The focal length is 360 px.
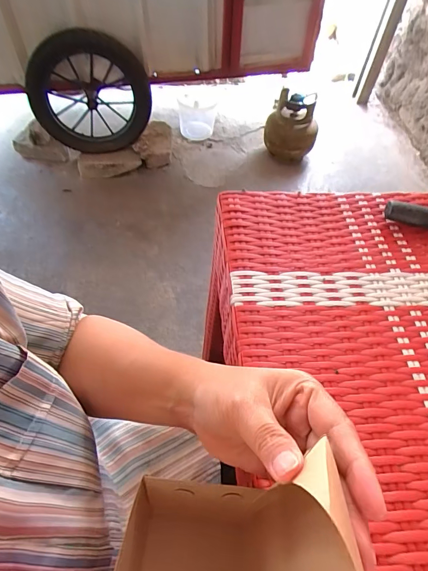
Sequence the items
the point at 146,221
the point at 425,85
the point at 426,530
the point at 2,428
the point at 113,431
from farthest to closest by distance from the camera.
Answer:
the point at 425,85
the point at 146,221
the point at 113,431
the point at 426,530
the point at 2,428

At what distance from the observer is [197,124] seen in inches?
72.94

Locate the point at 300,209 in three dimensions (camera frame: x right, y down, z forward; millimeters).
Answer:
(114, -101, 482)

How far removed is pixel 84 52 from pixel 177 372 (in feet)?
4.532

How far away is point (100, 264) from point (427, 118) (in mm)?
1787

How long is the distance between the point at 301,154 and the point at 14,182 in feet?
4.316

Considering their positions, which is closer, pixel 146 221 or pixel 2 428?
pixel 2 428

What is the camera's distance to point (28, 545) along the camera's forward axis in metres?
0.233

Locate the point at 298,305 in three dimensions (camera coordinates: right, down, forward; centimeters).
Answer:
(9.1, 2.1, 39.0)

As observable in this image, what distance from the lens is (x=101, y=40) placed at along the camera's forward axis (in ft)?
4.030

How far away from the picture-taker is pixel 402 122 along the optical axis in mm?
2053

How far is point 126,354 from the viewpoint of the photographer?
32.7 centimetres

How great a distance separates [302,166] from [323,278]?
4.928ft

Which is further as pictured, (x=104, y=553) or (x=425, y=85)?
(x=425, y=85)

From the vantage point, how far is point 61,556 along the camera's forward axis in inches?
9.84

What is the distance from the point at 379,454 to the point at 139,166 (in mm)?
1523

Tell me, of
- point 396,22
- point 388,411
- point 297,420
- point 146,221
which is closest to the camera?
point 297,420

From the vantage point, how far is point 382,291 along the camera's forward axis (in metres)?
0.411

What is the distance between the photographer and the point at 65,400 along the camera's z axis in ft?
0.972

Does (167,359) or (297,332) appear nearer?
(167,359)

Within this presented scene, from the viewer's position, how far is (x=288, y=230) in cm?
45.6

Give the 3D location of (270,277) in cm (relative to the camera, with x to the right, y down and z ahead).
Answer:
(6.4, -0.9, 40.8)

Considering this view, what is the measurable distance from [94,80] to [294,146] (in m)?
0.923
